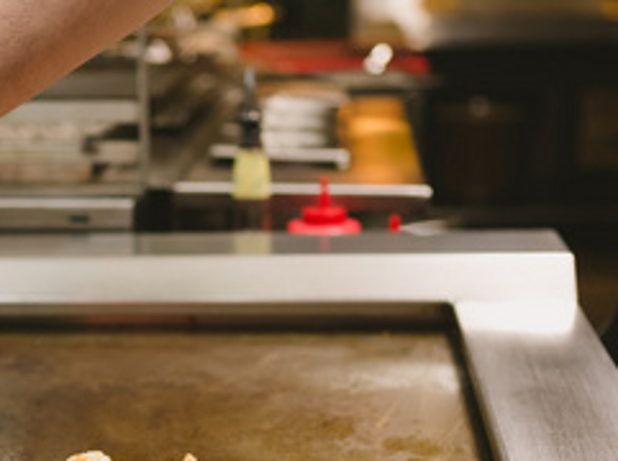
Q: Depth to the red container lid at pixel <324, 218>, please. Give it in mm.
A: The red container lid at pixel <324, 218> sits about 1623 millimeters away.
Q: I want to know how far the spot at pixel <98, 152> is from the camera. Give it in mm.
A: About 1786 millimeters.
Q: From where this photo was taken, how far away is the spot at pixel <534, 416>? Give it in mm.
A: 1191 millimeters or so.
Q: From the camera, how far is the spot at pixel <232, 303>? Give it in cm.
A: Approximately 141.2 centimeters.
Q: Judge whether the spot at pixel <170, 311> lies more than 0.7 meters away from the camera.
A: yep
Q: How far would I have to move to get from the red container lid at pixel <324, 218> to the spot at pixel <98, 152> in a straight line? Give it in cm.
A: About 26.1 centimeters.
